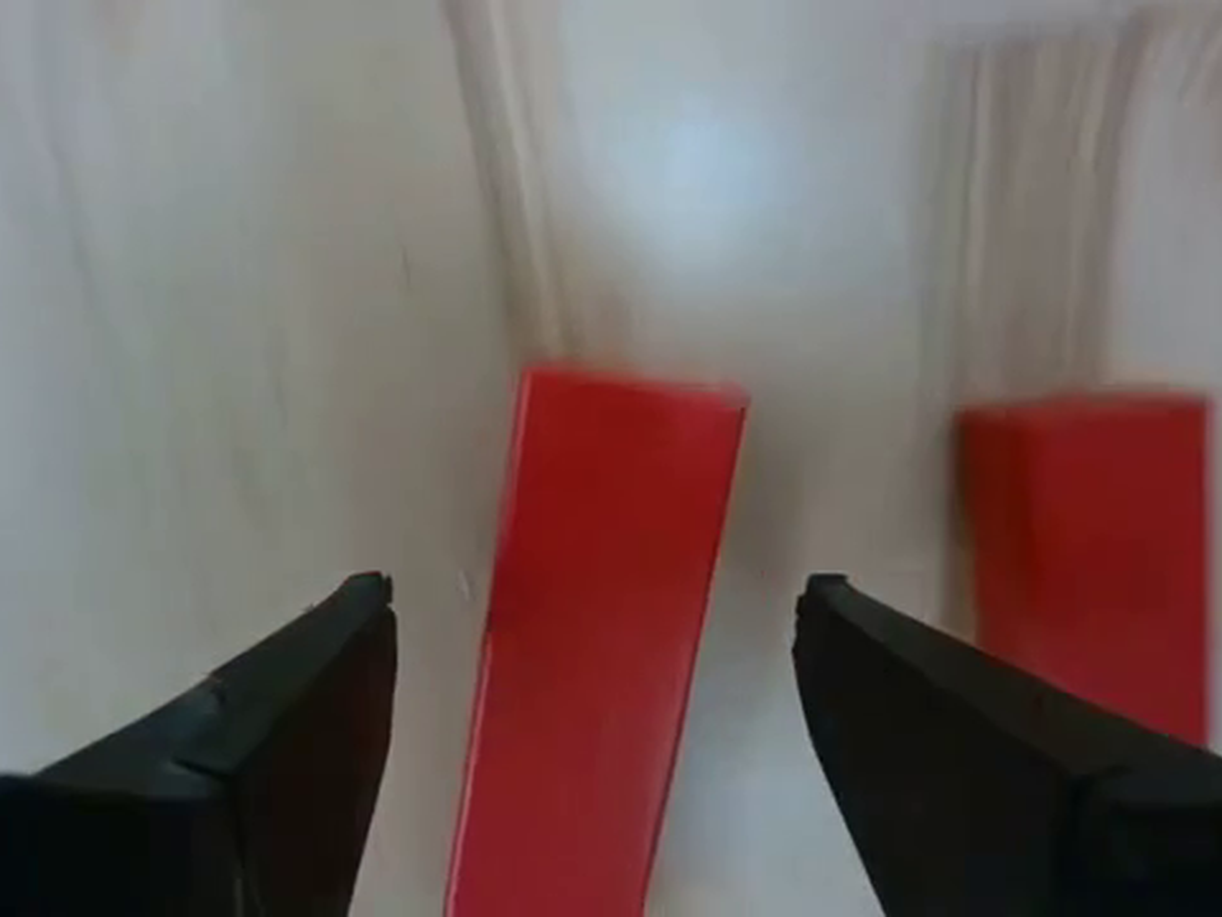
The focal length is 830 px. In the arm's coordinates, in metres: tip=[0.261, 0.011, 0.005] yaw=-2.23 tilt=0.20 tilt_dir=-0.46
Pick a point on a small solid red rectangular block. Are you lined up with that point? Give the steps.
Small solid red rectangular block: pixel (622, 444)
Where the gripper would land: (600, 610)
Gap right in the image ≈ 0.003 m
Gap up in the image ≈ 0.022 m
Image right, in the arm's axes = (cos(yaw), sin(yaw)) = (cos(-2.23), sin(-2.23)) = (-0.612, -0.790)
Image up, in the arm's axes = (-sin(yaw), cos(yaw)) = (0.790, -0.612)
Move = gap right * image right + gap up * image up = 0.003 * (-0.612, -0.790) + 0.022 * (0.790, -0.612) = (0.016, -0.016) m
Goal = tip + move = (0.261, 0.011) + (0.016, -0.016) = (0.277, -0.005) m
Length of the move = sqrt(0.016^2 + (-0.016)^2) = 0.023 m
Lined up (within 0.02 m)? 0.023 >= 0.02, so no
